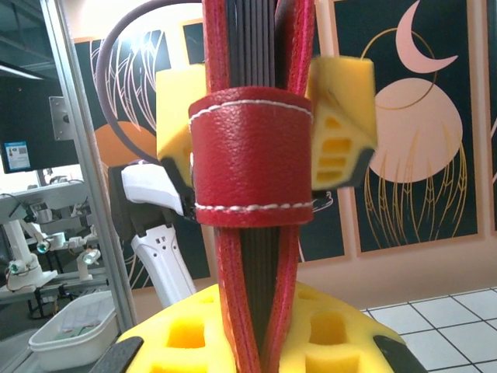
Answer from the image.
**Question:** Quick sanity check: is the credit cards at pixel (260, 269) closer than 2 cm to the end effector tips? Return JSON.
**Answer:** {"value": false}

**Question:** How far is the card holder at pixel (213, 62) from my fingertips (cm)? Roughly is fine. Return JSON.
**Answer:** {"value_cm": 7}

